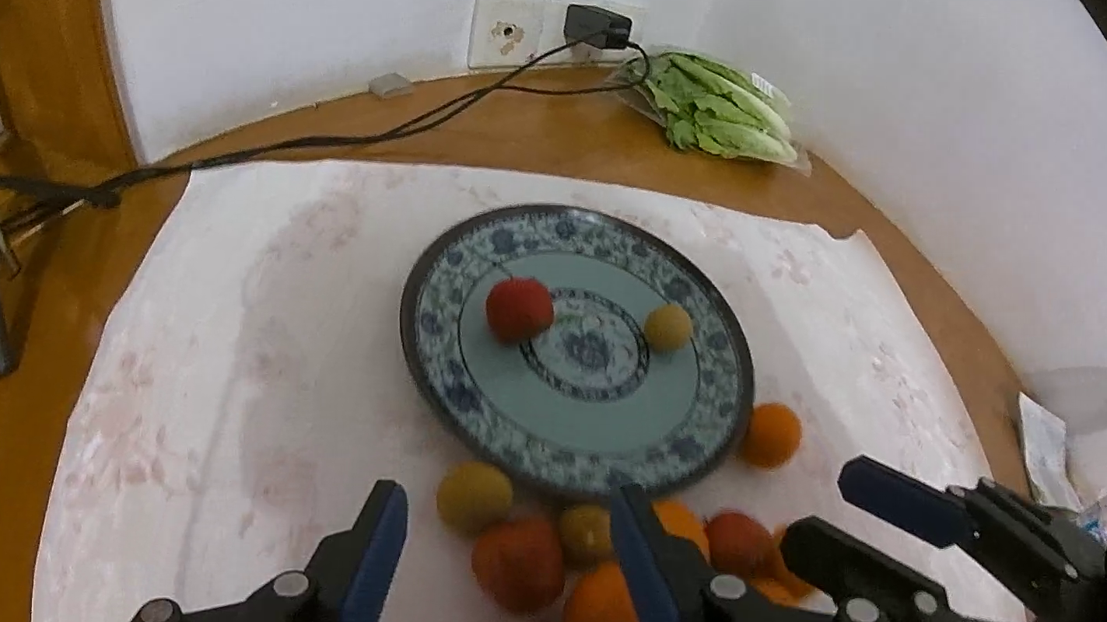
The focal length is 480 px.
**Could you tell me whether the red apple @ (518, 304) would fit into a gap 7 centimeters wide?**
yes

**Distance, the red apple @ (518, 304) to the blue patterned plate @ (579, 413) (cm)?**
5.4

